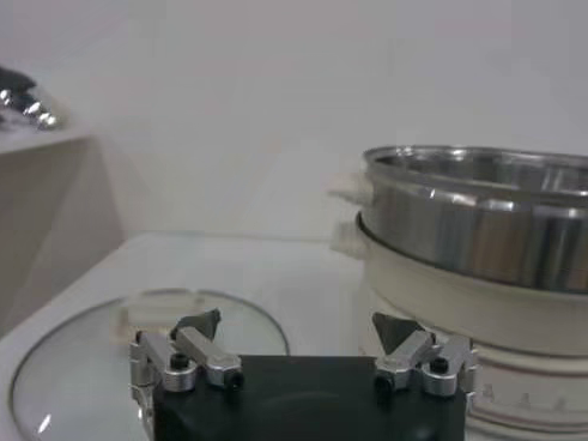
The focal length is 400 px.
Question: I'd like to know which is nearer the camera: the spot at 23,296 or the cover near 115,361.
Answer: cover near 115,361

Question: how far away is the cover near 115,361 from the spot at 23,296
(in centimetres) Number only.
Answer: 59.0

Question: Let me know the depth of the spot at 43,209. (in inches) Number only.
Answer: 31.3

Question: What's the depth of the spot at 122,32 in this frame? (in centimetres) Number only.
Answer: 68.6

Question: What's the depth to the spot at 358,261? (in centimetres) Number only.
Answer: 69.6

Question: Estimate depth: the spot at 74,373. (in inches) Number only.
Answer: 16.3

